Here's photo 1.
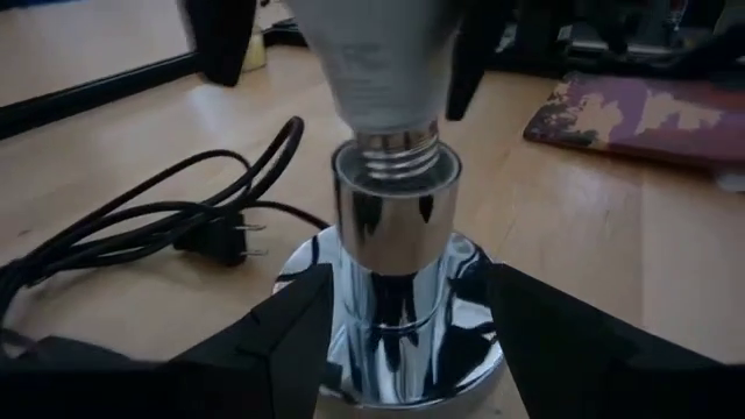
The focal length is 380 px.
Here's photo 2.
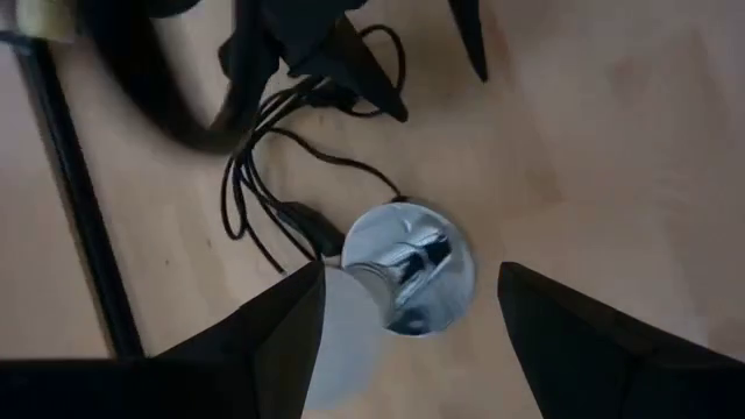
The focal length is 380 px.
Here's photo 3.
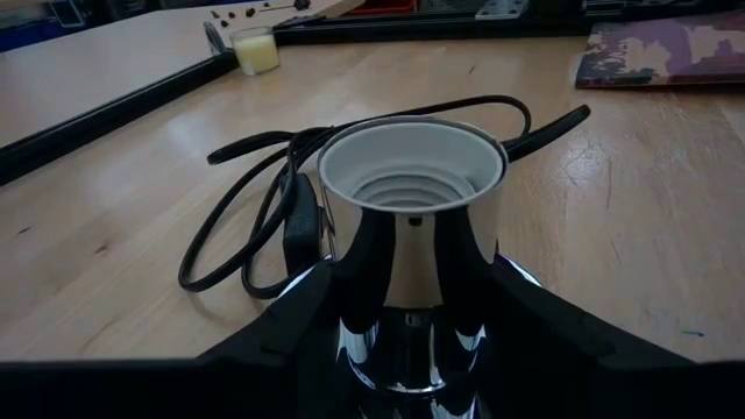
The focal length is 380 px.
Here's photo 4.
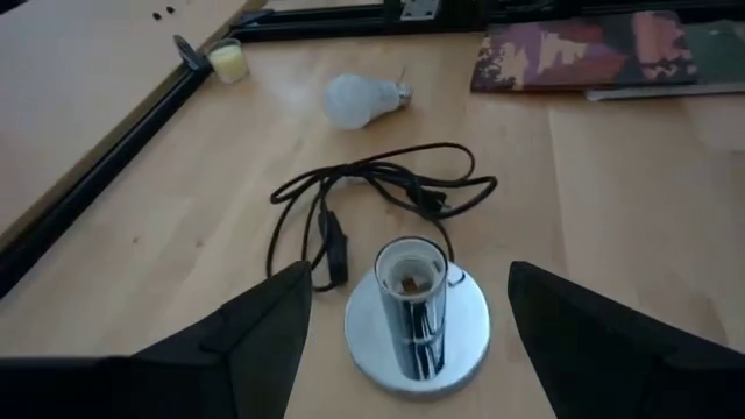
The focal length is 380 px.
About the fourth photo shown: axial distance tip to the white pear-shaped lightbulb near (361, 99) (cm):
30.7
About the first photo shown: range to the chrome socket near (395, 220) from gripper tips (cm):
1.8
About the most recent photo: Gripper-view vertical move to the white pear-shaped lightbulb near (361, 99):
up
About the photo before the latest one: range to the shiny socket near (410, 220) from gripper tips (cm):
4.0
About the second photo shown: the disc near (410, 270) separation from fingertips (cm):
14.8
